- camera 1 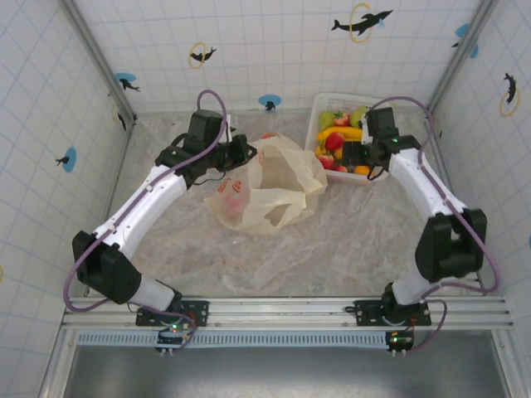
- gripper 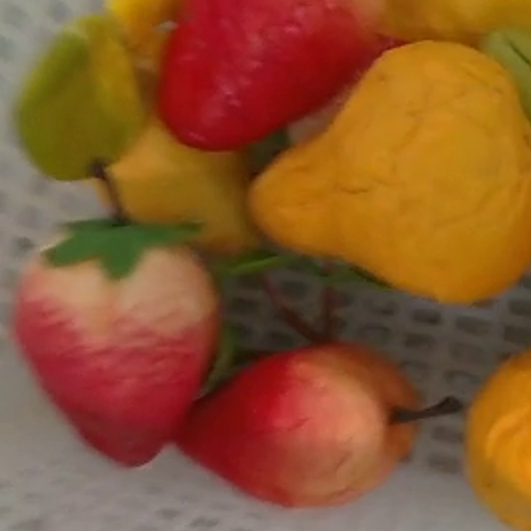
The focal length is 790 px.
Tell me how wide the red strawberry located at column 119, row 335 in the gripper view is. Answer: Approximately 0.052 m
